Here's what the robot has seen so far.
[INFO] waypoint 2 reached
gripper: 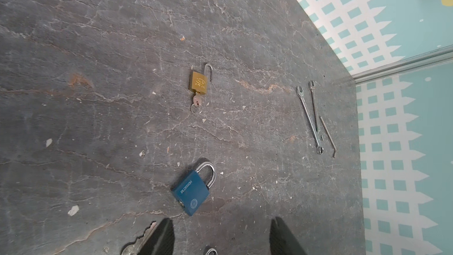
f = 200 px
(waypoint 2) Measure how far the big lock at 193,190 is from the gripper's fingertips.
About 15.0 centimetres straight-line.

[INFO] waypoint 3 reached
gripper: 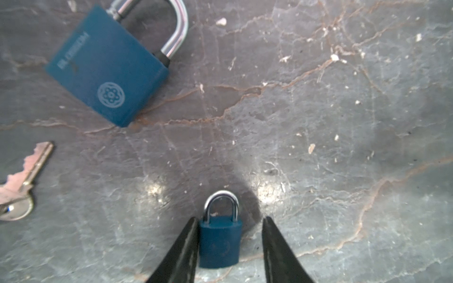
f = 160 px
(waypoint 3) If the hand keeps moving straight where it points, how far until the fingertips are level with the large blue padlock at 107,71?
About 1.2 centimetres.

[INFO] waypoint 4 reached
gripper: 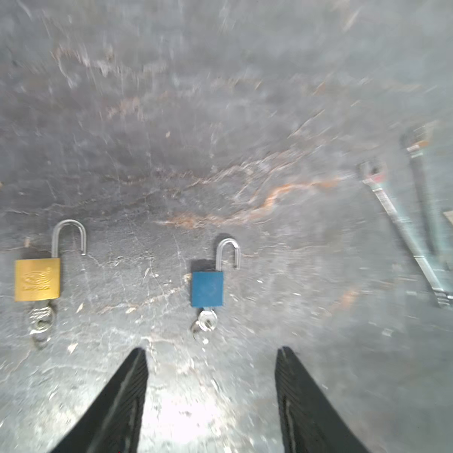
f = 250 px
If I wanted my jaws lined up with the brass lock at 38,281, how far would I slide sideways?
10.7 centimetres to the left to line up with the brass lock at 38,281.

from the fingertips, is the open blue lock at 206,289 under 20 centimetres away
Yes

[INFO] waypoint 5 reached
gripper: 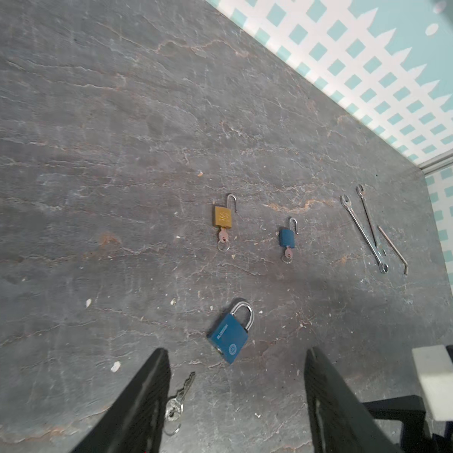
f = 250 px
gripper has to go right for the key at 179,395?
No

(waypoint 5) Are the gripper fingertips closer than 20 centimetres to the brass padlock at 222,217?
No

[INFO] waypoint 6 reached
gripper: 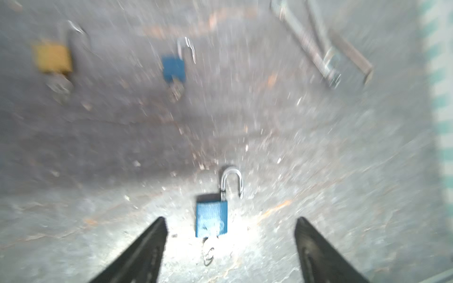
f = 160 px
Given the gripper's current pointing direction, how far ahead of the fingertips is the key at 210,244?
That'd be 5.6 centimetres.

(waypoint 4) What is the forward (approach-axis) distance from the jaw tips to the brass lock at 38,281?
About 6.6 centimetres.

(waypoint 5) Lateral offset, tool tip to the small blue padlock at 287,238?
Roughly 8.3 centimetres to the right for the small blue padlock at 287,238.

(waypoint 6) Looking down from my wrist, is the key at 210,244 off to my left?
Yes

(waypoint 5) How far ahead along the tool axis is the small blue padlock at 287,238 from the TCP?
Estimated 26.7 centimetres.

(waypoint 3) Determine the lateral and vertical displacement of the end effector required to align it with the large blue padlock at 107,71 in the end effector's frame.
It needs 5.2 centimetres to the left and 8.1 centimetres up.

